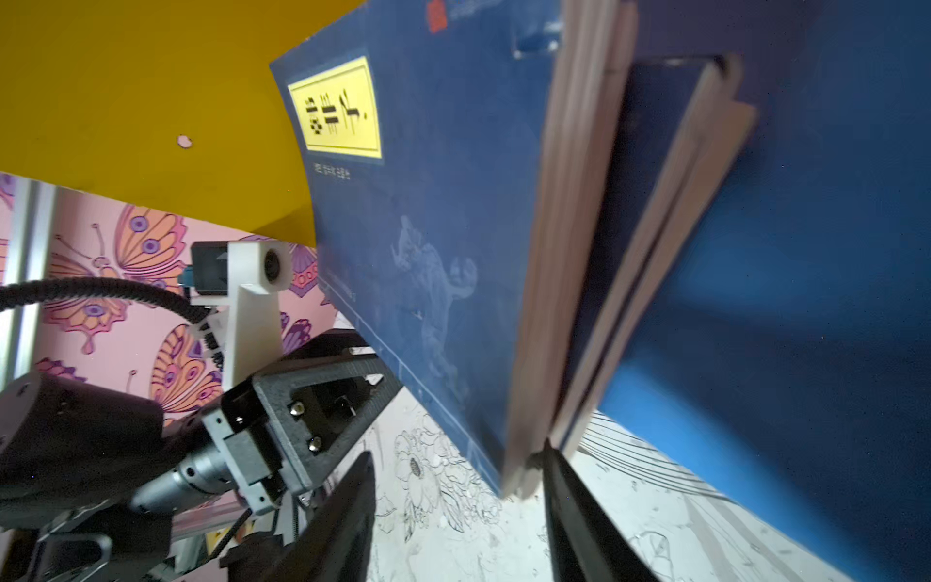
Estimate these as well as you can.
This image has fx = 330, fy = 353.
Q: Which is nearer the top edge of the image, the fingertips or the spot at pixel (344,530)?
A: The fingertips.
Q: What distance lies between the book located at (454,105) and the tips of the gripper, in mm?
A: About 93 mm.
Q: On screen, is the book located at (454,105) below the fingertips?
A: No.
